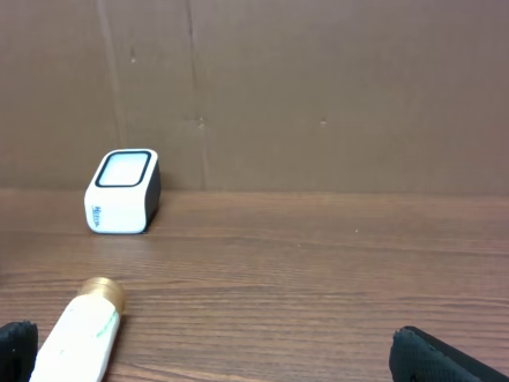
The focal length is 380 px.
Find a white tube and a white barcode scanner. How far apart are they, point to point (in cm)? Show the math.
White tube: pixel (72, 359), depth: about 29.0 cm
White barcode scanner: pixel (122, 192), depth: about 52.3 cm
Offset across the image: about 14.0 cm
Depth offset = 52.3 - 29.0 = 23.3 cm
Straight-line distance = sqrt(offset across the image^2 + depth offset^2) = sqrt(14.0^2 + 23.3^2) = 27.2 cm
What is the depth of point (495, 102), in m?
0.52
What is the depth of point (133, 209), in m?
0.52
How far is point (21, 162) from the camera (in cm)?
74.1
